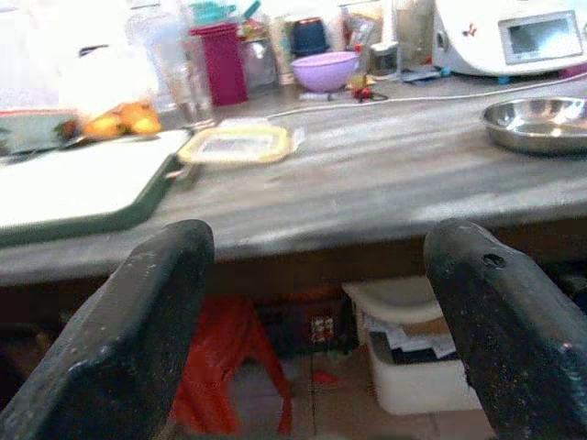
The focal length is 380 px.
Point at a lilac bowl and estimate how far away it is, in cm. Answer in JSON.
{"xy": [323, 72], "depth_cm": 72.1}
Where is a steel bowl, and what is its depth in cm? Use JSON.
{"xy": [541, 126], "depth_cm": 40.6}
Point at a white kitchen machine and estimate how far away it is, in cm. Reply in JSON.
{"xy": [483, 37], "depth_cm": 62.5}
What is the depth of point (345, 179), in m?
0.392
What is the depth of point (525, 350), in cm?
6.1
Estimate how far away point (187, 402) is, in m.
0.588
